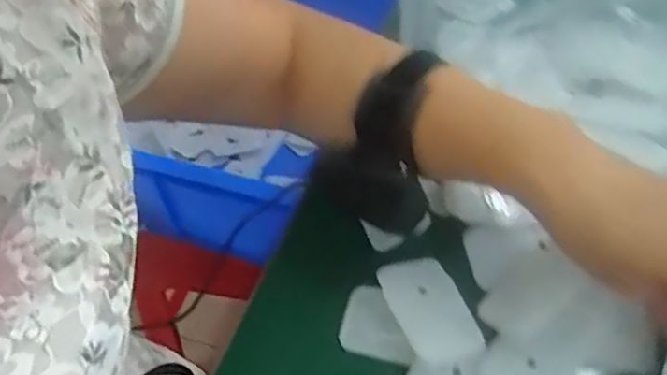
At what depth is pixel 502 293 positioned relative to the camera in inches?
14.09

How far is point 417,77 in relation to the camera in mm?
329

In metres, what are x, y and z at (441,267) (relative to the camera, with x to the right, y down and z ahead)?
(0.065, 0.049, 0.367)

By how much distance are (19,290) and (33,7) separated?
0.093 metres

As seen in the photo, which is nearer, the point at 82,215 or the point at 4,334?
the point at 4,334

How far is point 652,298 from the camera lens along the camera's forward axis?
0.974 feet

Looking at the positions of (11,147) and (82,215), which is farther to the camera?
(82,215)

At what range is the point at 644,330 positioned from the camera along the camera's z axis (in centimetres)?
30.9

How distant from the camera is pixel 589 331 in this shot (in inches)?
12.62

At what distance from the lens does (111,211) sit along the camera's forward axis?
234 mm

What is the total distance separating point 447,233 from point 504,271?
43 millimetres

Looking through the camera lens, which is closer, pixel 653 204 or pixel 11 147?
pixel 11 147

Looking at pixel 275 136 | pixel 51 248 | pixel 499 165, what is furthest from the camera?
pixel 275 136

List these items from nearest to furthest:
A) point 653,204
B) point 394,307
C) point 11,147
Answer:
point 11,147 → point 653,204 → point 394,307

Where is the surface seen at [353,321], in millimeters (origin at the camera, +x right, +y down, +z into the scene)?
(12, 78, 357)

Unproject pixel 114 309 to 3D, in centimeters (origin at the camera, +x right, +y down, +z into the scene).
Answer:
(-8.0, 4.4, 23.0)

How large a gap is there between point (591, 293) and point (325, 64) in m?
0.196

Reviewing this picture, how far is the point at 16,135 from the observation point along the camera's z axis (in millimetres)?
198

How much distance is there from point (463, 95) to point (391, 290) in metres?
0.119

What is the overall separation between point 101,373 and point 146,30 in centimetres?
14.5

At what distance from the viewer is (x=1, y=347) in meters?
0.204

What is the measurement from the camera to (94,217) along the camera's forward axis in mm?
230

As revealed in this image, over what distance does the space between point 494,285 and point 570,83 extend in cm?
18.2
